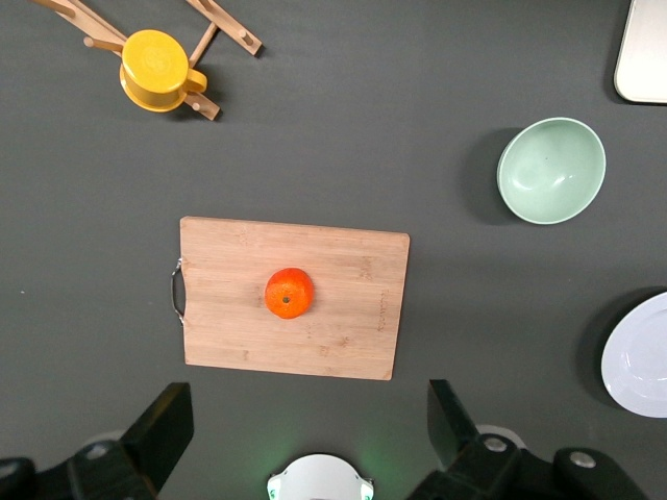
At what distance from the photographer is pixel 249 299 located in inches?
24.01

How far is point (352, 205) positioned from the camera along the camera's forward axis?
0.580m

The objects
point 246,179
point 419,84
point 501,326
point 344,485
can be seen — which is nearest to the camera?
point 419,84

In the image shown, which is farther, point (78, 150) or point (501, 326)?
point (501, 326)

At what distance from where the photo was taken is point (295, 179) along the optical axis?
1.876 ft

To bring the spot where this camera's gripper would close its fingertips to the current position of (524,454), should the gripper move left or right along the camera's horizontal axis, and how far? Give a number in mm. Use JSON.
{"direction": "right", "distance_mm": 59}

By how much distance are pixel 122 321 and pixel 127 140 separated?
280mm

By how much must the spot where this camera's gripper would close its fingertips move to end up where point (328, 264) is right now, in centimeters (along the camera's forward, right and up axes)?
(42.7, -0.1, 4.8)

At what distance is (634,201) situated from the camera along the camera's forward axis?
57.2cm

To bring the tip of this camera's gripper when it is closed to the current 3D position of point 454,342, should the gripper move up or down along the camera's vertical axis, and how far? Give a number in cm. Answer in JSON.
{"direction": "down", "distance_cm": 7.6}

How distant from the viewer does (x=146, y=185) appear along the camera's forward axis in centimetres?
57.7

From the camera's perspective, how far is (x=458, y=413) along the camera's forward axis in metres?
0.123

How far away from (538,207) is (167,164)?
1.702ft

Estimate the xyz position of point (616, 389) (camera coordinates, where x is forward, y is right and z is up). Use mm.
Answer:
(626, 438, -211)

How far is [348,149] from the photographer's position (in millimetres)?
559

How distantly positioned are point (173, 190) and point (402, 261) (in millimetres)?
346

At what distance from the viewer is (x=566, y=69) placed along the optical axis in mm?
527

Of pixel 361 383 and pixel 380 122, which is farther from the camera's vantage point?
pixel 361 383

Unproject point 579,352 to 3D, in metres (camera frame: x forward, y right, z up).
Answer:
(0.640, 0.389, -0.157)

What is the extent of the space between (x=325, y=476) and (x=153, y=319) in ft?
1.256

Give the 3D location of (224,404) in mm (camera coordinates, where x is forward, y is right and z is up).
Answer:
(674, -188, -252)

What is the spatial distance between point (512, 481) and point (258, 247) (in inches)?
20.46

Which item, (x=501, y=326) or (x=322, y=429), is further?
(x=322, y=429)

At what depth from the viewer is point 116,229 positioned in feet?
1.952

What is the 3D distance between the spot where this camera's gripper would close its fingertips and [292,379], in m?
0.519

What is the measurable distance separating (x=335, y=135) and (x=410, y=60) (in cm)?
13.7

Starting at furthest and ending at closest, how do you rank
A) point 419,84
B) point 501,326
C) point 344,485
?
point 344,485 > point 501,326 > point 419,84
